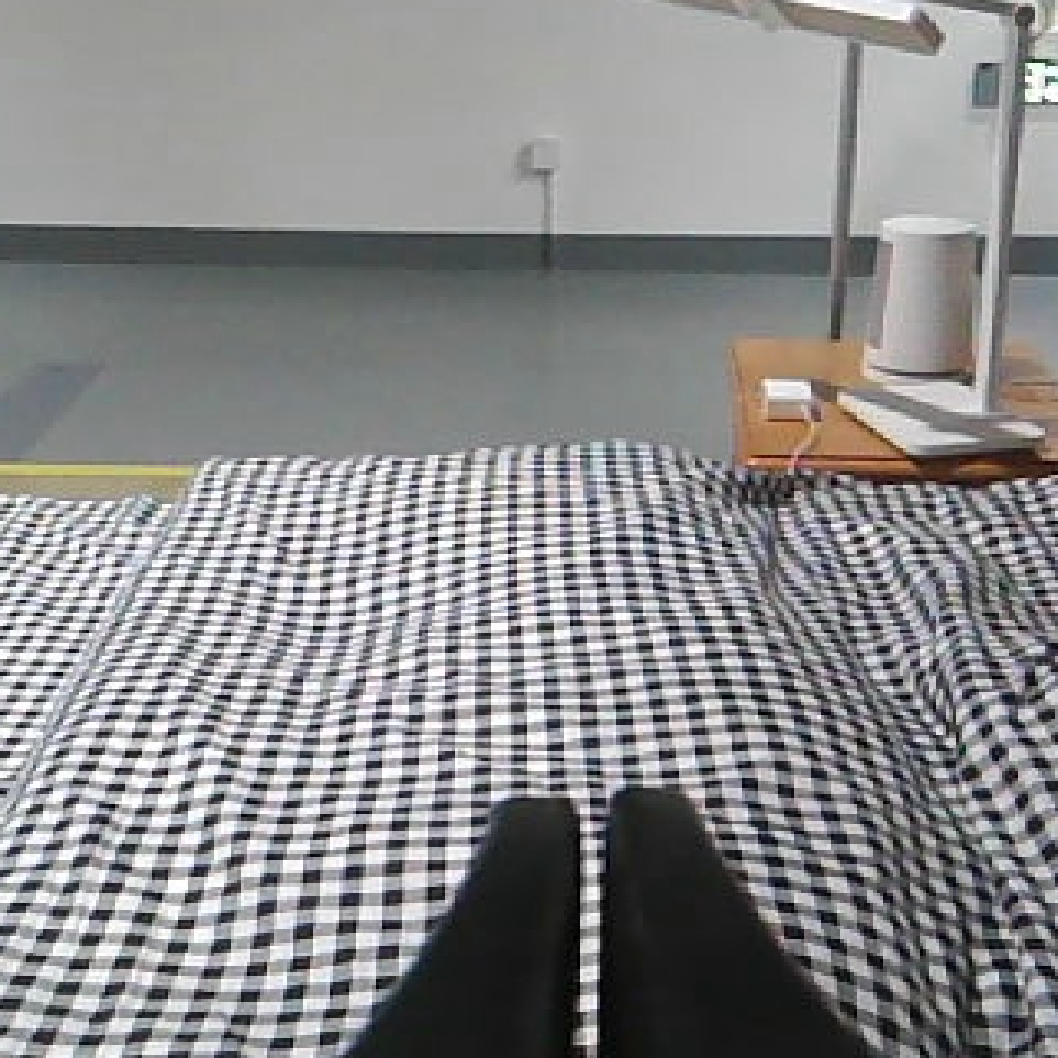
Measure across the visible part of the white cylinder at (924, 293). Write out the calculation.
Actual span ≈ 18.3 cm
Opposite edges: (919, 377), (930, 219)
Apparent span = sqrt((930 - 919)^2 + (377 - 219)^2) = 158 px
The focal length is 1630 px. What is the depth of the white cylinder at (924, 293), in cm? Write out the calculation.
Depth = focal length * actual span / apparent span = 1630 * 18.3 / 158 = 188.8 cm
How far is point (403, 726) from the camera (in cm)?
97.9
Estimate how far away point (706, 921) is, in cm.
9.6
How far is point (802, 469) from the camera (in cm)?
167.3
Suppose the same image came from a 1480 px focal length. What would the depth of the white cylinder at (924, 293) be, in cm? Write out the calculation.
Depth = focal length * actual span / apparent span = 1480 * 18.3 / 158 = 171.4 cm
